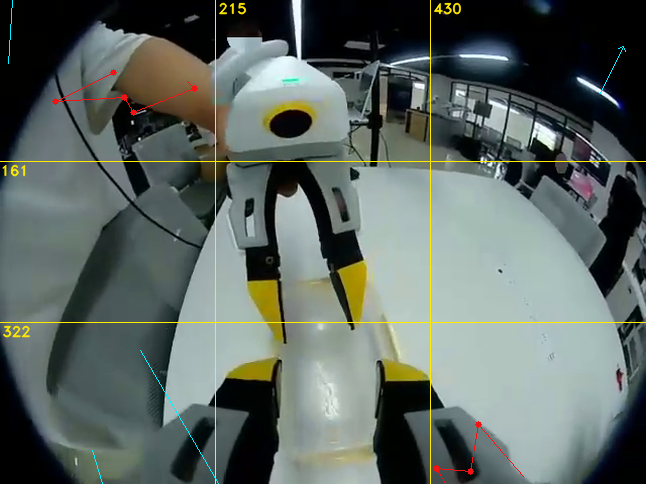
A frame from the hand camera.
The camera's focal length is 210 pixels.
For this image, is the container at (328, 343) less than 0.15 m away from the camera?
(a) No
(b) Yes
(a)
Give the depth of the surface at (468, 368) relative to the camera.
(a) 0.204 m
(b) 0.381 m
(a)
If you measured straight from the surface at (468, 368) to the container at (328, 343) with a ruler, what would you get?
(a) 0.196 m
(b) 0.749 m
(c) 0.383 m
(a)
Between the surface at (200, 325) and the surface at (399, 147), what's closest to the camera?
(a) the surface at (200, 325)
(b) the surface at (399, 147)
(a)
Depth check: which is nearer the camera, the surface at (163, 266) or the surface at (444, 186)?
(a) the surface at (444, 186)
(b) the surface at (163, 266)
(b)
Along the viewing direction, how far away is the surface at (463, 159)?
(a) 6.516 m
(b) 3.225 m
(b)
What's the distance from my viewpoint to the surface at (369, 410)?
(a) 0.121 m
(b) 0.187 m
(b)
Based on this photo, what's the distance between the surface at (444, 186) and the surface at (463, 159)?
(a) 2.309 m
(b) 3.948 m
(b)
